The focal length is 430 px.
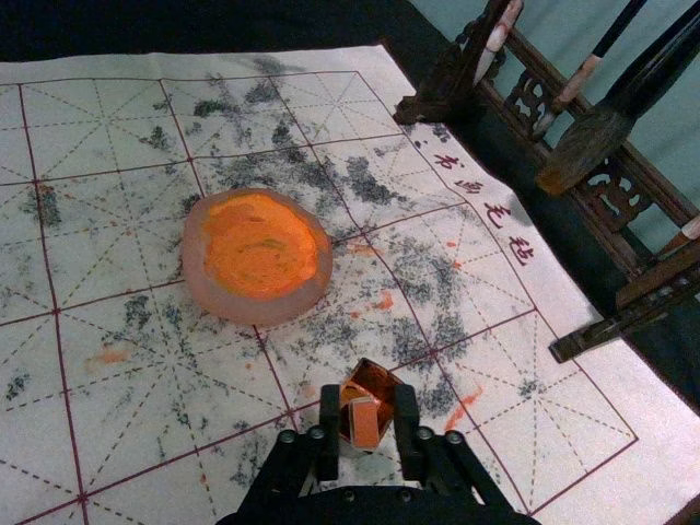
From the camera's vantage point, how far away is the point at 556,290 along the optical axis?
32.7 cm

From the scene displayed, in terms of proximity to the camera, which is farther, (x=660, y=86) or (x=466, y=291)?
(x=466, y=291)

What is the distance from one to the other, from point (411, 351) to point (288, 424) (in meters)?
0.088

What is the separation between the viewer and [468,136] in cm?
42.3

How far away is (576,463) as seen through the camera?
0.251 m

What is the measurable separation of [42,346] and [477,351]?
25.1 centimetres

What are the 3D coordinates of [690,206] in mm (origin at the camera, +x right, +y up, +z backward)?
(200, 33, -248)

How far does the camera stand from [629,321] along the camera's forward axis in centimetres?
27.7

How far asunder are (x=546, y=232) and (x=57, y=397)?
0.358 m

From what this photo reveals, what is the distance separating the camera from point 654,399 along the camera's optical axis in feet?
0.943

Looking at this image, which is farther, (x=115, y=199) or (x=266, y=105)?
(x=266, y=105)

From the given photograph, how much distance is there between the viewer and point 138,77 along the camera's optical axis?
35.6 centimetres

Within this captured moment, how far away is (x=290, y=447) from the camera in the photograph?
139 mm

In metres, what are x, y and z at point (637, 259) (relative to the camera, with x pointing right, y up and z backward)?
(0.192, 0.002, -0.282)

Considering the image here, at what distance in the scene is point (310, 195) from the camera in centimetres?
32.8

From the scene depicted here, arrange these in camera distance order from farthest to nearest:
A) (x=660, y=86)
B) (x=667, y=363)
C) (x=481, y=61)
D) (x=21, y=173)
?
(x=481, y=61) > (x=667, y=363) > (x=21, y=173) > (x=660, y=86)

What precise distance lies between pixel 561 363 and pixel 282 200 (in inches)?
8.68

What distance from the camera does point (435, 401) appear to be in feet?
0.837

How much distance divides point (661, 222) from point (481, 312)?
8.10 inches

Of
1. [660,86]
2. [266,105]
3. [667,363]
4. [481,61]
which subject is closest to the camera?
[660,86]

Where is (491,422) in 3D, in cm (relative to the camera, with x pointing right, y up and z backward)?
(8.6, -9.5, -25.4)

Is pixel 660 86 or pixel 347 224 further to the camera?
pixel 347 224

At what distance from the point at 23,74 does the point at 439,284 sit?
1.150 ft
